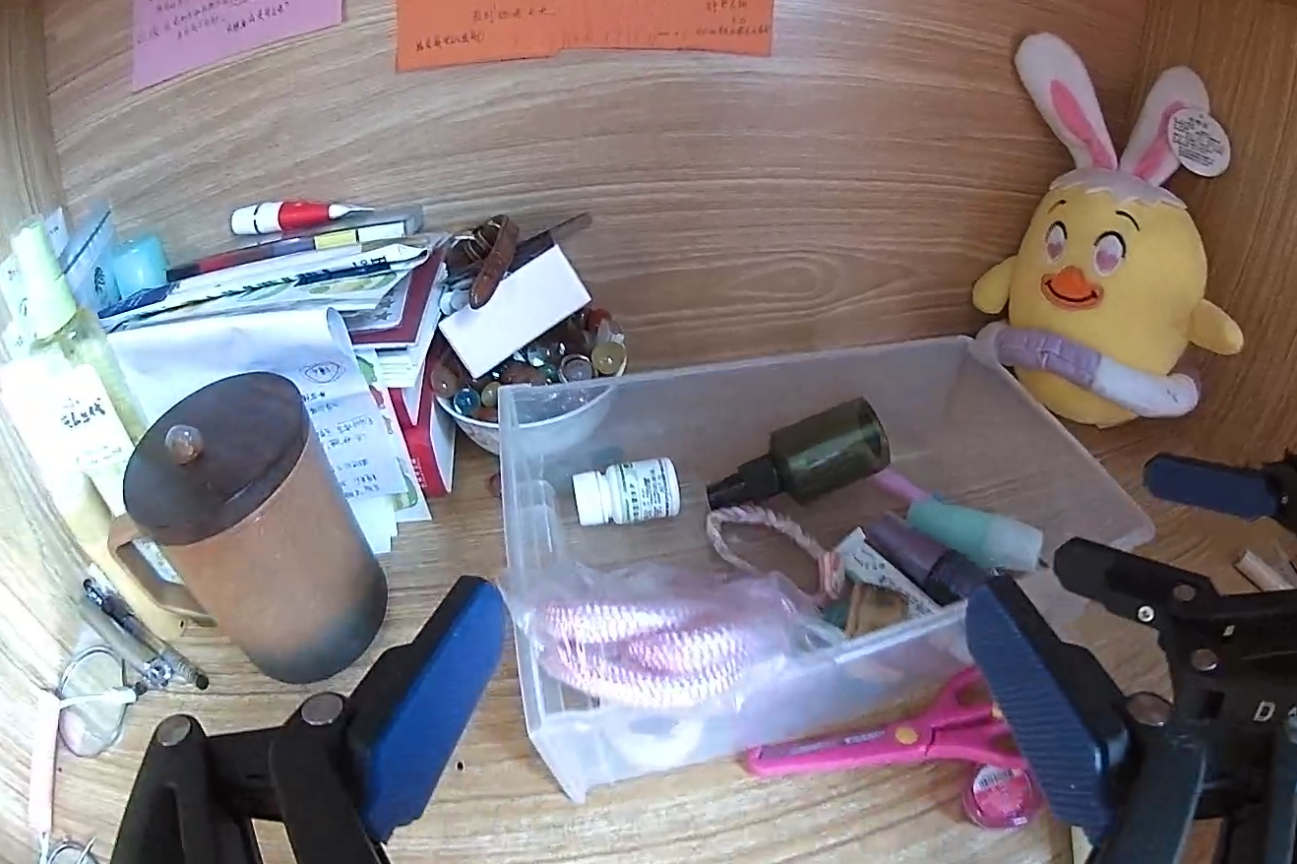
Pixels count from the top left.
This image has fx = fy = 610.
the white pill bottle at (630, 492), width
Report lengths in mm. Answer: 29
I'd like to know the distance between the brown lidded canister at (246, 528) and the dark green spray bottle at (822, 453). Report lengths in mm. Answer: 255
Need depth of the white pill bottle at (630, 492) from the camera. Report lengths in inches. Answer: 11.1
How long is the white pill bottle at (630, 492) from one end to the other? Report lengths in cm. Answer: 5.0
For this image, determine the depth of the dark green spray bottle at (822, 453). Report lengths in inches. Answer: 11.7
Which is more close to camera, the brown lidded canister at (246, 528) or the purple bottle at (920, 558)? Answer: brown lidded canister
